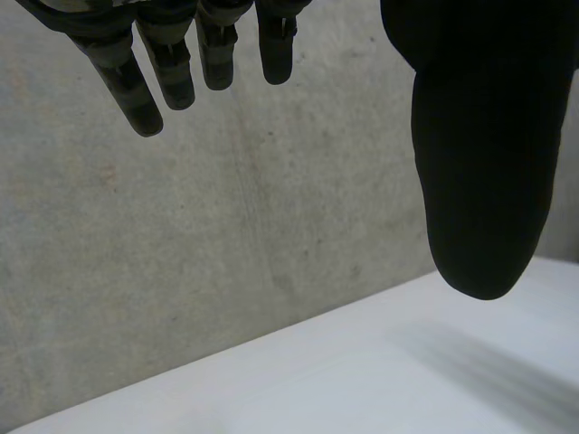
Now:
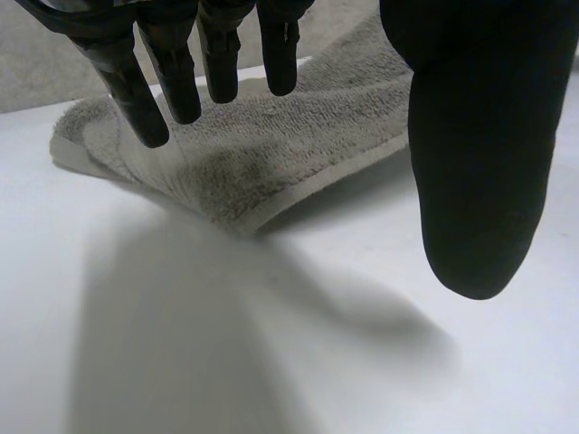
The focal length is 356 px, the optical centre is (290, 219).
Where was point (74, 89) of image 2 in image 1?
[178, 358]
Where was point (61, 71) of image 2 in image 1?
[171, 348]
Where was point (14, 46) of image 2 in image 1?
[143, 337]
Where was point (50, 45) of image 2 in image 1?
[165, 332]
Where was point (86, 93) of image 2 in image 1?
[186, 360]
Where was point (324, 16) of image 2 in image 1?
[367, 268]
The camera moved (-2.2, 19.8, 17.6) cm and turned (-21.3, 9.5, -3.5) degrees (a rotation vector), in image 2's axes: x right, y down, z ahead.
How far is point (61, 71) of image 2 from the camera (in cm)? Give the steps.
Match in image 1: (171, 348)
Lens distortion: small
Corrected for the turn = (171, 348) rotated by (21.3, -9.5, 3.5) degrees = (106, 205)
Shift in y = 205 - 71 = 134 px
Pixels from centre = 205 - 219 = -14 px
Depth = (focal length · move down - pixels from centre · move ahead) / shift = (356 · 19.8 - (-14) · 17.6) / 134 = (7048.8 - (-246.4)) / 134 = 7295.2 / 134 = 54.4 cm
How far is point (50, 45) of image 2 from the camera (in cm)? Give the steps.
Match in image 1: (165, 332)
Lens distortion: small
Corrected for the turn = (165, 332) rotated by (21.3, -9.5, 3.5) degrees = (98, 189)
Shift in y = 189 - 45 = 144 px
Pixels from centre = 189 - 219 = -30 px
Depth = (focal length · move down - pixels from centre · move ahead) / shift = (356 · 19.8 - (-30) · 17.6) / 144 = (7048.8 - (-528)) / 144 = 7576.8 / 144 = 52.6 cm
